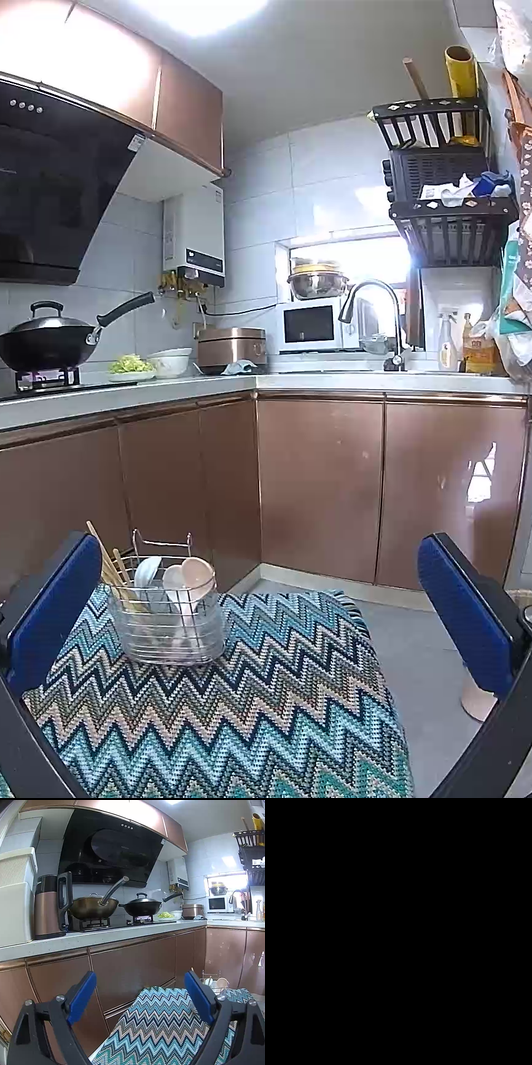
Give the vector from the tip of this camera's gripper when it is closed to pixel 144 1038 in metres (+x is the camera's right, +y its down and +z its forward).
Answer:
(0.026, 0.312, 0.177)

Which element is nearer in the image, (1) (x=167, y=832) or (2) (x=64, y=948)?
(2) (x=64, y=948)

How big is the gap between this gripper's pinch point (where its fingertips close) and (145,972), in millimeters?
555

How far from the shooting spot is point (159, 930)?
0.69m

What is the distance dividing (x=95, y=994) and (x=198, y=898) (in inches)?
73.01

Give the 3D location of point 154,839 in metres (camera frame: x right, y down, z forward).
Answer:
(0.185, -0.863, 0.910)

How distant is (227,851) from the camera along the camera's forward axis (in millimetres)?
1119

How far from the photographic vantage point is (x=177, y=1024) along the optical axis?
35.0cm

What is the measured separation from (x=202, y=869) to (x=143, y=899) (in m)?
1.36

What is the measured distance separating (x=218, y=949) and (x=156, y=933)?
2.810 feet

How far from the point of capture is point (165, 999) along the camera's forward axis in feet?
1.74

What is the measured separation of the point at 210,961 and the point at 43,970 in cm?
141.7

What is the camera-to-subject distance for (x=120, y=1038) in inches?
12.06

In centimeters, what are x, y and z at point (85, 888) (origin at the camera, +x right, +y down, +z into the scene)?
(-40.8, -37.5, 98.7)

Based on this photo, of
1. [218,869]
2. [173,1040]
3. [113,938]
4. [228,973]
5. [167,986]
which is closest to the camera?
[173,1040]

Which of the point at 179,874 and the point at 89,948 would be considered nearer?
the point at 89,948

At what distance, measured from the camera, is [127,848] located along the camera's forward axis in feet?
2.71

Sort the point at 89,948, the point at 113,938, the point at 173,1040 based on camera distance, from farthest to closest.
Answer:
the point at 113,938, the point at 89,948, the point at 173,1040

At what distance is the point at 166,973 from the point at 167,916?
67.0 cm

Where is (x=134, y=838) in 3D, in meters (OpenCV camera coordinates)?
(-0.002, -0.759, 0.807)

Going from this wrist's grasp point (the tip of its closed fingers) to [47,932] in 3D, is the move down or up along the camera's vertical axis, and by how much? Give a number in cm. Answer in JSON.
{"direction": "up", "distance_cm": 4.2}

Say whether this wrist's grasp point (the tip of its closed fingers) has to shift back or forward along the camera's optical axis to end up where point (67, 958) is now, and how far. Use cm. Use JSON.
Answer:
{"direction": "forward", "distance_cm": 28.1}

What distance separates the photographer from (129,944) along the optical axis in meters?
0.58

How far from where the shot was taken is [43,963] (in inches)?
13.92

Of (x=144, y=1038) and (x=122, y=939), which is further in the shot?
(x=122, y=939)

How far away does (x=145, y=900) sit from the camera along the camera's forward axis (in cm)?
93.1

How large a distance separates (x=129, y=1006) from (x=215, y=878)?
1.92 meters
